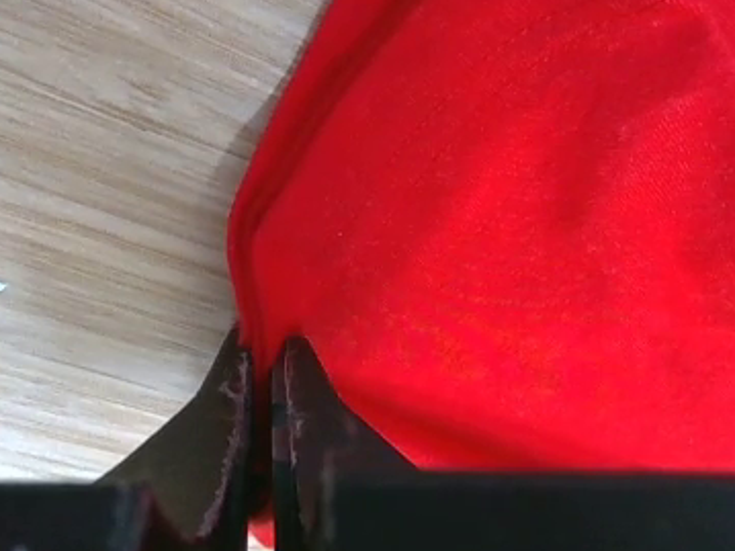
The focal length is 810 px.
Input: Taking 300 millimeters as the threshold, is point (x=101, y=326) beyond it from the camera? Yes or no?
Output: no
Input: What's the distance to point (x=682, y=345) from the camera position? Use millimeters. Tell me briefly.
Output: In this image, the depth of point (x=682, y=345) is roughly 174 millimeters.
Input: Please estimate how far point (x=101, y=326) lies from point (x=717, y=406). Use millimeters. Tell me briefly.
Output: The vector from point (x=101, y=326) to point (x=717, y=406) has a length of 135 millimeters.
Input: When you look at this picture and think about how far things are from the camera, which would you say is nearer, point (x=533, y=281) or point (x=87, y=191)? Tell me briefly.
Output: Checking point (x=533, y=281) against point (x=87, y=191), the one with less depth is point (x=87, y=191).
